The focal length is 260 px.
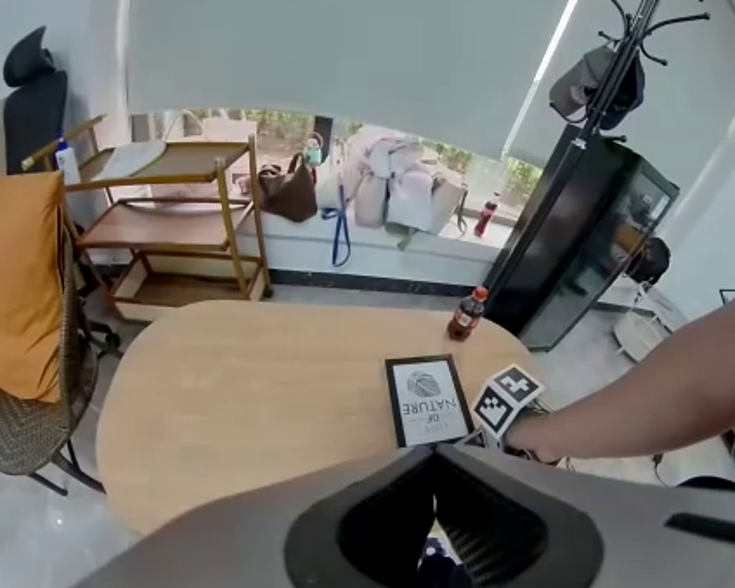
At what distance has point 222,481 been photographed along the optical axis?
35.7cm

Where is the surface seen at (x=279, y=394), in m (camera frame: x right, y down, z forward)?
(-0.171, 0.187, 0.482)

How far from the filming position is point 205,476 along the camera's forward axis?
35.7 centimetres

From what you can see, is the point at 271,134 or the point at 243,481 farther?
the point at 271,134

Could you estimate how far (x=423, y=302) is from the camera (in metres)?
1.389

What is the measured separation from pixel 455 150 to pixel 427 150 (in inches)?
6.72

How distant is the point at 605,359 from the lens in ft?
4.086

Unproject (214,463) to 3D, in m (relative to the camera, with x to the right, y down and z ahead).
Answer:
(-0.268, 0.272, 0.374)

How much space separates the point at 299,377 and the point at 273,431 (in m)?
0.116

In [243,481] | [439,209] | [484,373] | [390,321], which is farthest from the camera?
[439,209]

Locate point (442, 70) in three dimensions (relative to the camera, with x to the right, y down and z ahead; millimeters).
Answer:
(254, -916, 857)

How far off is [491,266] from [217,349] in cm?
126.6

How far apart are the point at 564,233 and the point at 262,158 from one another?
148.5cm

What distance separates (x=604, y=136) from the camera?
22.03 inches

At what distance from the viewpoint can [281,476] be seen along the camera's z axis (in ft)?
1.236

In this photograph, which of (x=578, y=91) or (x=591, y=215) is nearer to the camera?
(x=578, y=91)

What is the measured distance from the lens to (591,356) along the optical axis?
1.256m

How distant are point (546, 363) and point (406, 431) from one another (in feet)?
3.826

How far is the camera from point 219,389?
472 millimetres

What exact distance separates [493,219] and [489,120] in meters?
0.592

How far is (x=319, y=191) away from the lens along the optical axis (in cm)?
107.0

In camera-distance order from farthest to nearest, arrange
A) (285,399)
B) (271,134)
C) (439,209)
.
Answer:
(271,134) → (439,209) → (285,399)

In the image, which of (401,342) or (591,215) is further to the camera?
(591,215)
